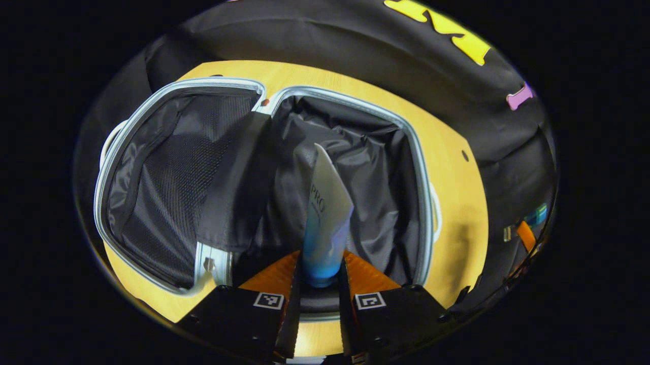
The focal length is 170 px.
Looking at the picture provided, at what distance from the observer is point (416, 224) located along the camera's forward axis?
17.2 cm

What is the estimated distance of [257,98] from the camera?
18.3 cm

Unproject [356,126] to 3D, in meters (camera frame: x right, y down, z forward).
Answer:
(0.054, -0.109, 0.248)

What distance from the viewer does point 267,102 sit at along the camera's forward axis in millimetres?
161

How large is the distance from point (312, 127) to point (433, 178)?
0.982 feet

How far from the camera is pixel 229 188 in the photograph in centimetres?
11.4

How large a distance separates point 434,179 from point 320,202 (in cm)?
34.5

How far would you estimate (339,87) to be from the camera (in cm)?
33.5

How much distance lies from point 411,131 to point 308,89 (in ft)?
0.563

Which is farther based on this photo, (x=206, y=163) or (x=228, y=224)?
(x=206, y=163)

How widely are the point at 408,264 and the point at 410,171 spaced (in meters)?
0.143

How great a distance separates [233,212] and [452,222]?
44.0 cm

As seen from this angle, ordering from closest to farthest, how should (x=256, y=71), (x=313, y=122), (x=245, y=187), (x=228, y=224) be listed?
(x=228, y=224) → (x=245, y=187) → (x=313, y=122) → (x=256, y=71)

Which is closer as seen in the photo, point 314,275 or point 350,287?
point 350,287

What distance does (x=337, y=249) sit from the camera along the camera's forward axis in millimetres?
95

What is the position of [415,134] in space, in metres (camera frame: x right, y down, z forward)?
(0.141, -0.088, 0.211)

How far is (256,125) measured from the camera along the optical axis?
142 mm

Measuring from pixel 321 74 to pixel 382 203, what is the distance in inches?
15.67

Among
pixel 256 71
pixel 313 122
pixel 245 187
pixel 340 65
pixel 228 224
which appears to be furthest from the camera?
pixel 340 65

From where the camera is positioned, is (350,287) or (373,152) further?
(373,152)

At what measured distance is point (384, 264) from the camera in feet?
0.585

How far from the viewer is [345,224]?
0.085 meters

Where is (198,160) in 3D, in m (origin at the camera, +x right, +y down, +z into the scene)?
(-0.142, -0.031, 0.140)
